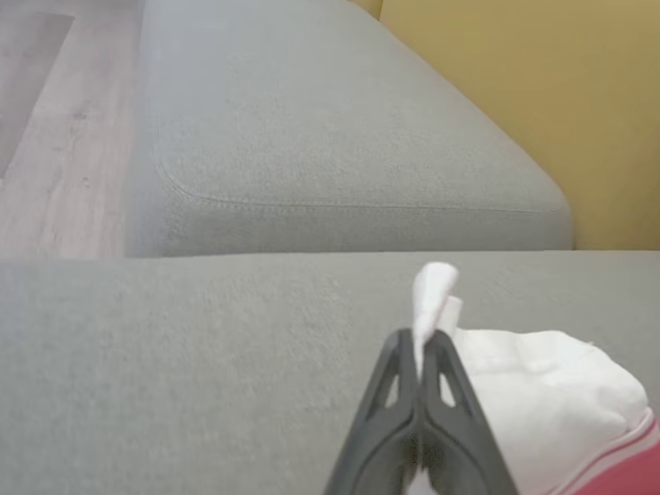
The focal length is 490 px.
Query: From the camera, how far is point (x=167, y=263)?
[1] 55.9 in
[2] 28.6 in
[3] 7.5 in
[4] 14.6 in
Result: 4
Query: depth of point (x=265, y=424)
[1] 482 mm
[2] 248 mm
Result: 2
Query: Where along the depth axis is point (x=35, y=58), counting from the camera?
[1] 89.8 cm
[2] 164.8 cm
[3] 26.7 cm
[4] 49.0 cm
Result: 2
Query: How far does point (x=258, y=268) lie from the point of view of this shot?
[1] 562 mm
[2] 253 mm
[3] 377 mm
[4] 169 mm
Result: 3
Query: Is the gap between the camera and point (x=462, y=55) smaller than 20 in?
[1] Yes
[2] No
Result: 2
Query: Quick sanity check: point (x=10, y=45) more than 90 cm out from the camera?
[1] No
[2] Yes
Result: 2
